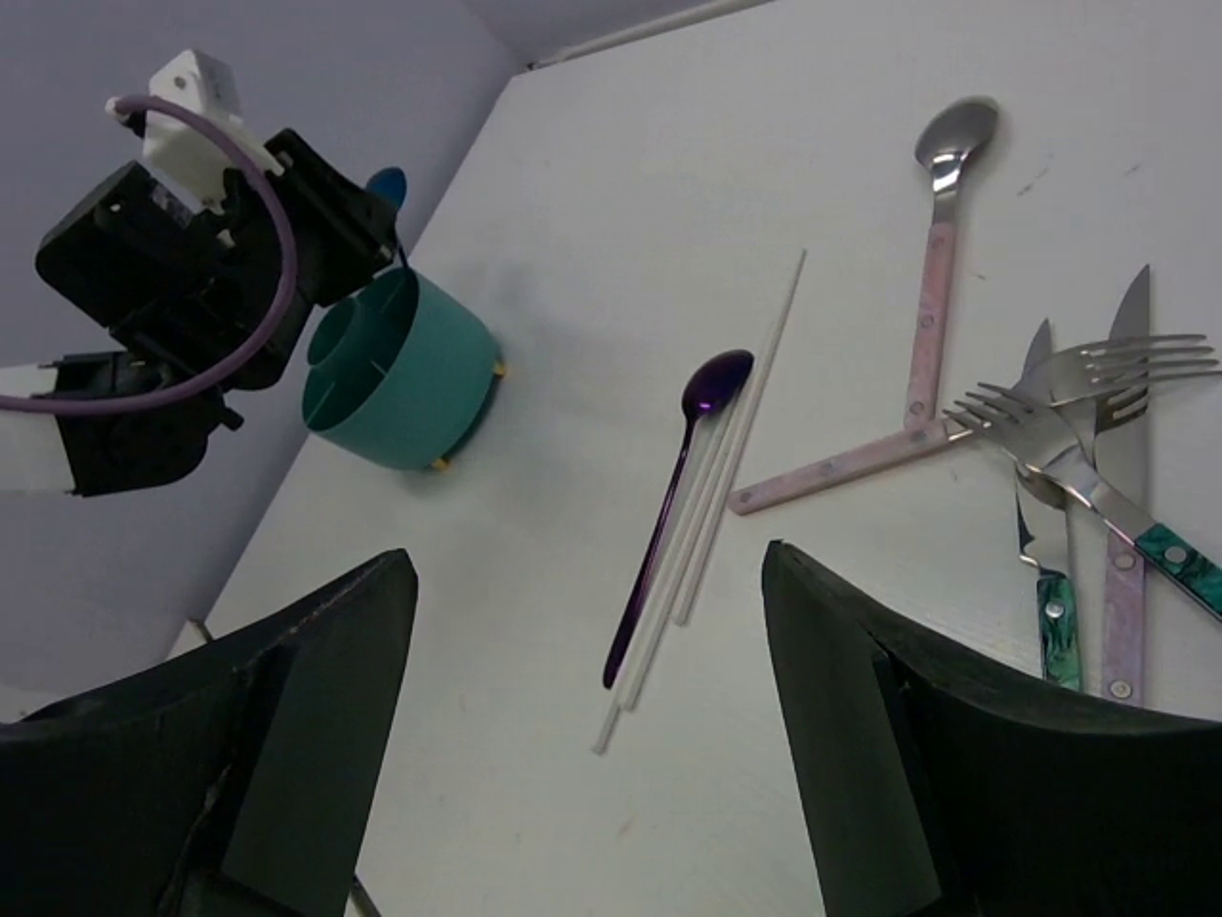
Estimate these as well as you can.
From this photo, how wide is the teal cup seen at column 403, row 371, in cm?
14.3 centimetres
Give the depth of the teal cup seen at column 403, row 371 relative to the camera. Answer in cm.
52.5 centimetres
